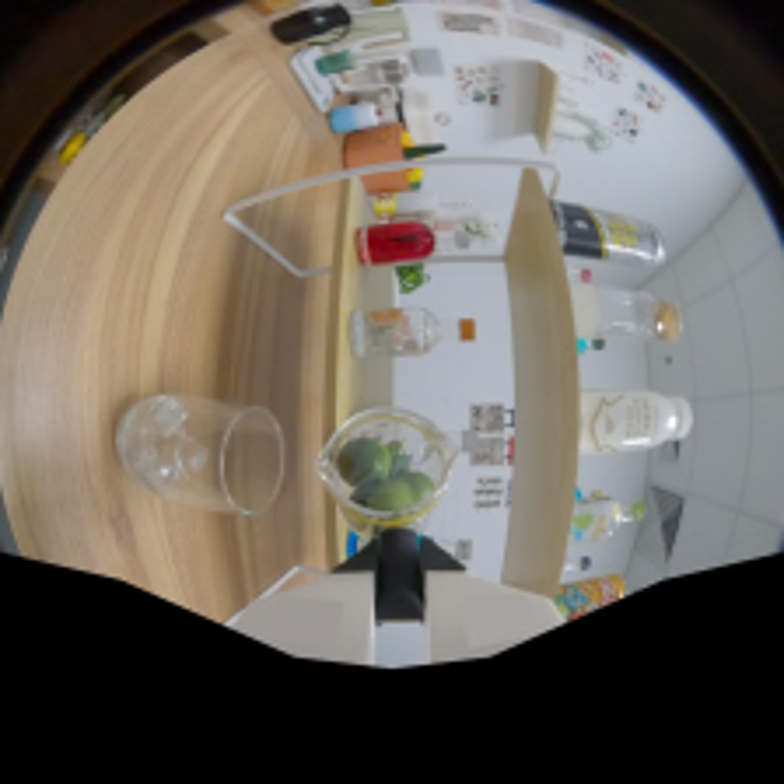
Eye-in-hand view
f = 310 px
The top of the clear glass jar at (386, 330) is 9.7 inches above the table.
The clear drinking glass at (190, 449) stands 5.3 inches high.
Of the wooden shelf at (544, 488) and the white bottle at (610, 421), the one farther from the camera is the wooden shelf.
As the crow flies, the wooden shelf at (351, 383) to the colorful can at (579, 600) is 11.1 inches.
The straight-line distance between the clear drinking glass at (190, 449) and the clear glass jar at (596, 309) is 11.3 inches.
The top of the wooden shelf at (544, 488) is 12.7 inches above the table.
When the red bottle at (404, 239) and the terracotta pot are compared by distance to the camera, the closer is the red bottle.
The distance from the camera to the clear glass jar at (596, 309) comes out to 7.7 inches.
